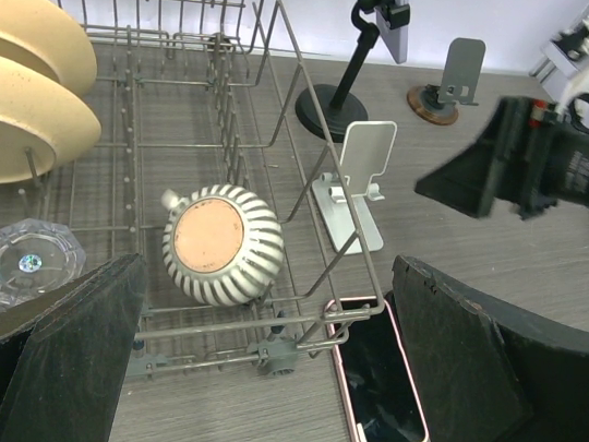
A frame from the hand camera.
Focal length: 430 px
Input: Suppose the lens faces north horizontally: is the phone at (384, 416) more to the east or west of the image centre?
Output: east
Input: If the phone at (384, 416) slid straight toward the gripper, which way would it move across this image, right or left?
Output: left
